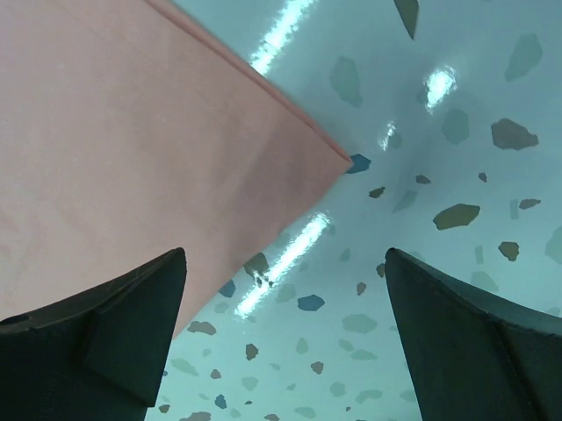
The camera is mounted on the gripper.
Input: Could you check which is nearer to the camera, point <497, 70> or point <323, 400>?
Output: point <497, 70>
Input: Determine whether point <131, 160> is positioned at a distance of less than 100 mm from the camera.
Output: nope
Input: I'd like to know which is nearer the camera: point <538, 31> or point <63, 383>.
Output: point <63, 383>
Input: Q: distance between point <63, 383> and point <323, 400>? I need it in mm. Number only.
Output: 206
Input: How far is point <514, 330> from me, looking through this camera? I need it in mm. Number only.
Output: 65
